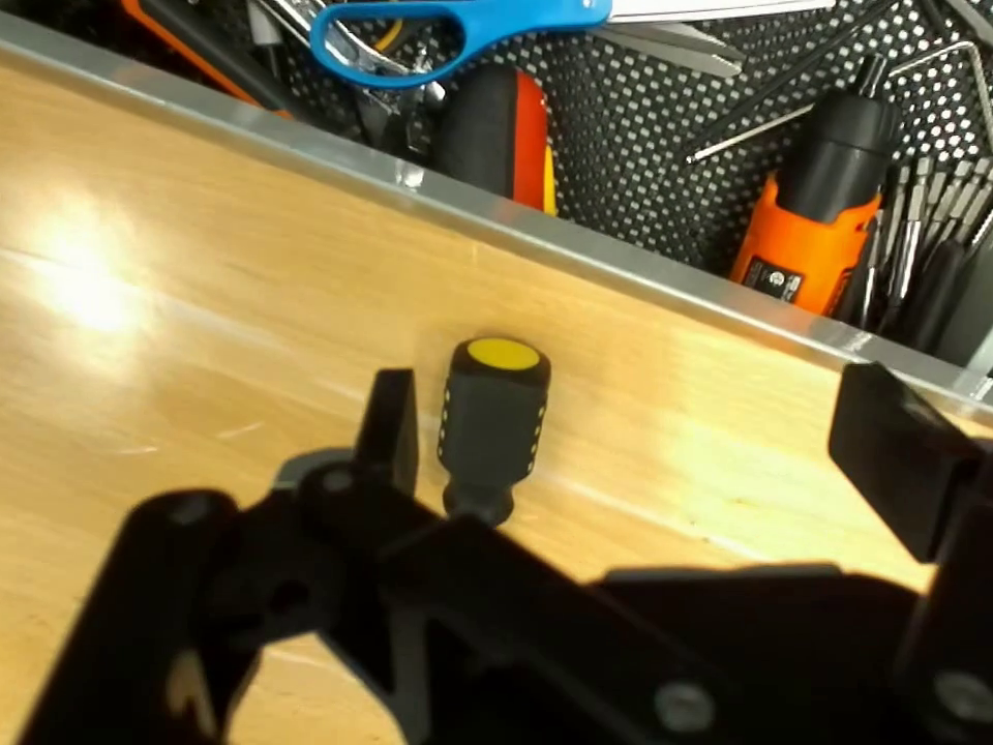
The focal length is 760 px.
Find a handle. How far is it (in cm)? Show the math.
Position in the image: (494, 423)
Endpoints: (442, 419), (539, 439)
Size in pixels = √((539 - 442)² + (439 - 419)²) = 99 px
True size ≈ 3.1 cm
Depth = focal length × true size / size in pixels = 760 × 3.1 / 99 = 23.8 cm
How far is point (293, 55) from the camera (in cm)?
33.1
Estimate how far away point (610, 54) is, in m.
0.34
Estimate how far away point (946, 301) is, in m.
0.33
